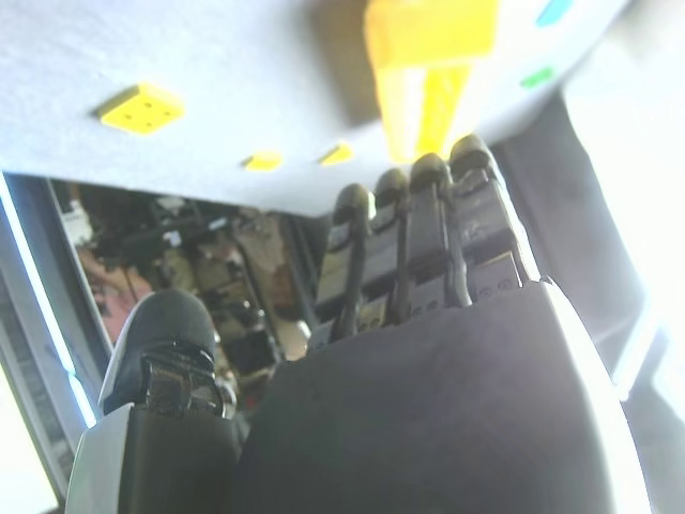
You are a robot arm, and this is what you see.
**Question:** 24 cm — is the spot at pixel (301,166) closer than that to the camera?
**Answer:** No.

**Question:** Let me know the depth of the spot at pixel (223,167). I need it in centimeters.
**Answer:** 38.0 cm.

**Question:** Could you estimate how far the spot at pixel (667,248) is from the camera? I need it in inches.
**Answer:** 24.0 in.

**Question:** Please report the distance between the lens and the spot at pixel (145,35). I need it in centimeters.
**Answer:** 19.2 cm.

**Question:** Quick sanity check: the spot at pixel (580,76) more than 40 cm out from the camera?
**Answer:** Yes.

